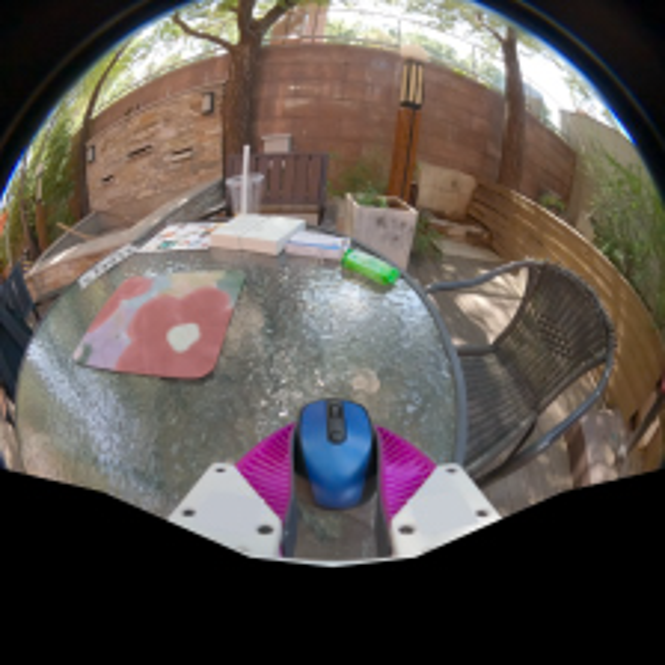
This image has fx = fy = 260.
depth to point x=500, y=197: 2.26 meters
point x=354, y=218 camera range: 1.52 meters
farthest of point x=253, y=363 and point x=354, y=224: point x=354, y=224
depth to point x=417, y=396: 0.24 meters
point x=491, y=152 depth: 2.47 meters
point-to-point distance point x=458, y=176–point x=253, y=363: 3.56 meters
point x=458, y=176 depth (from camera): 2.62 meters
spatial distance point x=354, y=224 to point x=354, y=218: 0.04 meters
